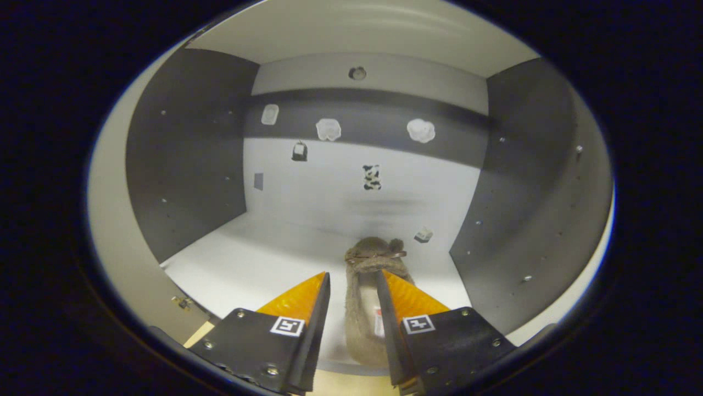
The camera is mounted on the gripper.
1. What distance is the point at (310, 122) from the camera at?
11.5 inches
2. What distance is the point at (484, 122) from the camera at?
8.9 inches
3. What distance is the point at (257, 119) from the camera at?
11.9 inches
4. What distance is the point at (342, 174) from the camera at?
12.6 inches
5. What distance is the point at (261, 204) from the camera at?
15.0 inches
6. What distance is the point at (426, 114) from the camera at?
9.8 inches
